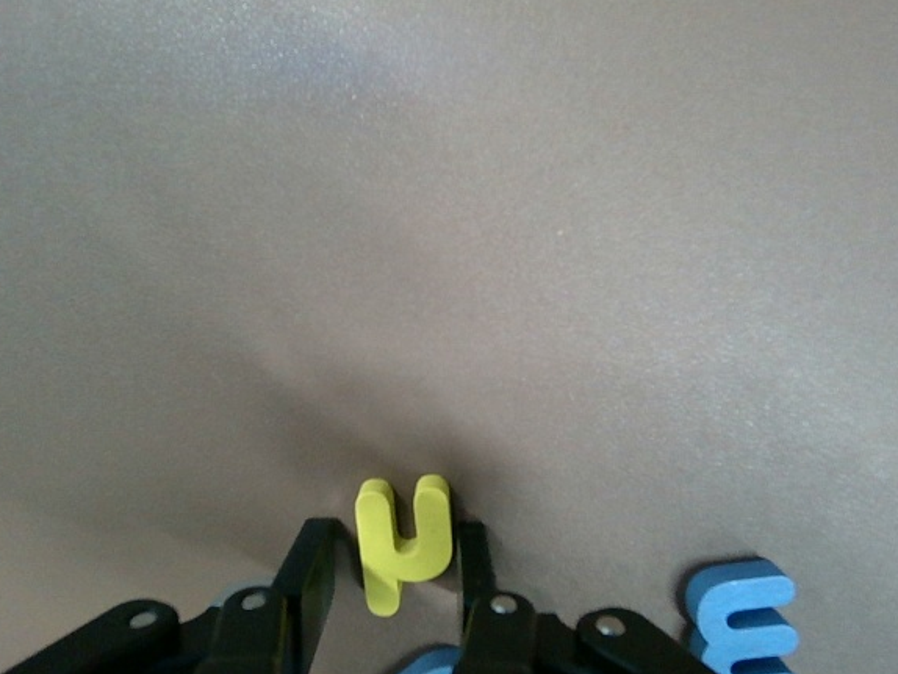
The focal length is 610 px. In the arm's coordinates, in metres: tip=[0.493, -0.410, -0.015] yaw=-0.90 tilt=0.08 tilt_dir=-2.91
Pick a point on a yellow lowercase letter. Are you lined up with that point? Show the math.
Yellow lowercase letter: at (401, 544)
Where the gripper would land: (394, 573)
Error right in the image ≈ 0.003 m
Error up in the image ≈ 0.015 m
Image right, in the arm's axes = (cos(yaw), sin(yaw)) = (cos(-0.90), sin(-0.90)) = (0.622, -0.783)
Image up, in the arm's axes = (-sin(yaw), cos(yaw)) = (0.783, 0.622)
Move = error right × image right + error up × image up = 0.003 × (0.622, -0.783) + 0.015 × (0.783, 0.622) = (0.014, 0.007) m
Goal = tip + move = (0.493, -0.410) + (0.014, 0.007) = (0.507, -0.403) m
Length of the move = √(0.014² + 0.007²) = 0.016 m
Lined up (within 0.02 m)? 0.016 < 0.02, so yes
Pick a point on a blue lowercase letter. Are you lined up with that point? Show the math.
Blue lowercase letter: at (740, 632)
Where the gripper would land: (394, 573)
Error right in the image ≈ 0.087 m
Error up in the image ≈ -0.008 m
Image right, in the arm's axes = (cos(yaw), sin(yaw)) = (cos(-0.90), sin(-0.90)) = (0.622, -0.783)
Image up, in the arm's axes = (-sin(yaw), cos(yaw)) = (0.783, 0.622)
Move = error right × image right + error up × image up = 0.087 × (0.622, -0.783) + (-0.008) × (0.783, 0.622) = (0.048, -0.073) m
Goal = tip + move = (0.493, -0.410) + (0.048, -0.073) = (0.541, -0.483) m
Length of the move = √(0.048² + (-0.073)²) = 0.087 m
Lined up (within 0.02 m)? 0.087 ≥ 0.02, so no
